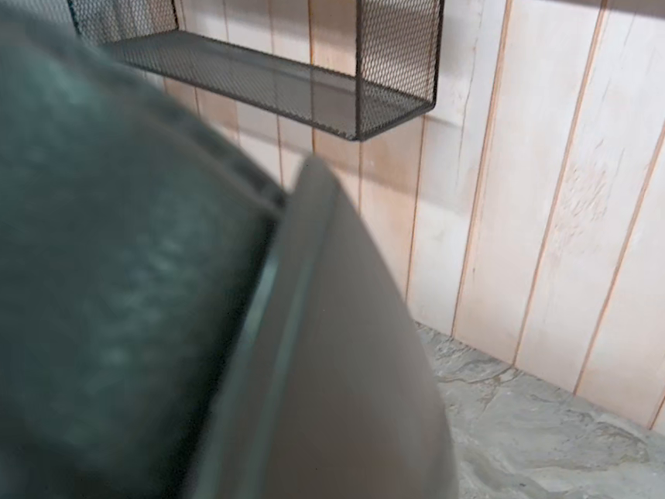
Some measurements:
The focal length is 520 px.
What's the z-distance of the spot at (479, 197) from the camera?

0.501 meters

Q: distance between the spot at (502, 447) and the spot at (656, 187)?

0.250 meters

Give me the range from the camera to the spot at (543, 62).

0.419 meters

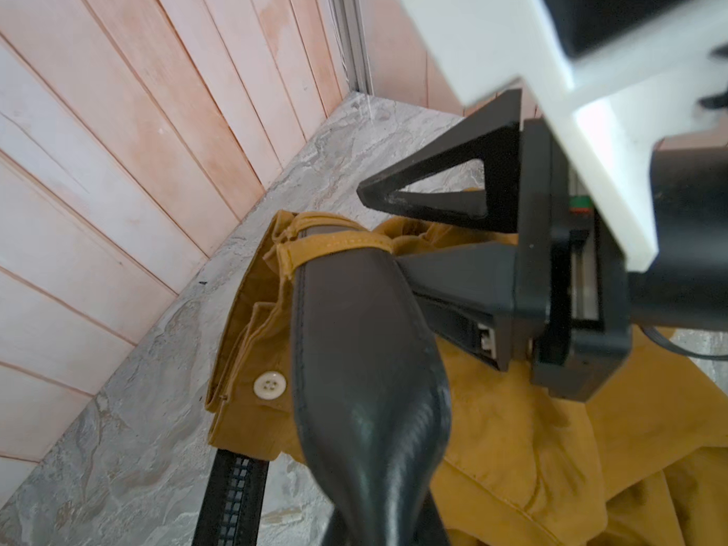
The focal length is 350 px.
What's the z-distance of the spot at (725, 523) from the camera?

0.263 meters

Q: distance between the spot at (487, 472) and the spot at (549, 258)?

0.100 meters

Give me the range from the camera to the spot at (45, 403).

0.402 meters

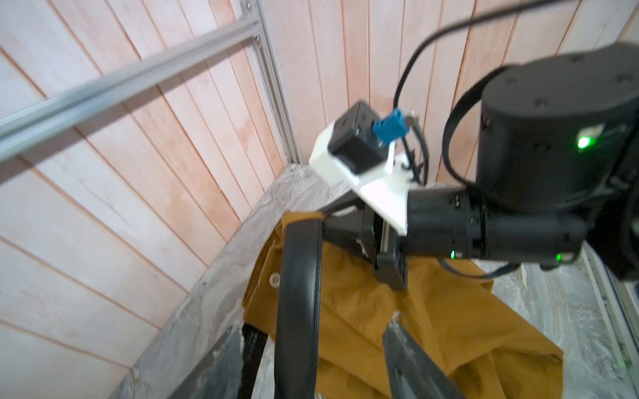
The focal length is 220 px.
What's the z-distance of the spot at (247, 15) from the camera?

0.492 meters

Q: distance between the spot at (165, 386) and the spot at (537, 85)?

0.569 meters

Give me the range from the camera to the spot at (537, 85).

0.112 meters

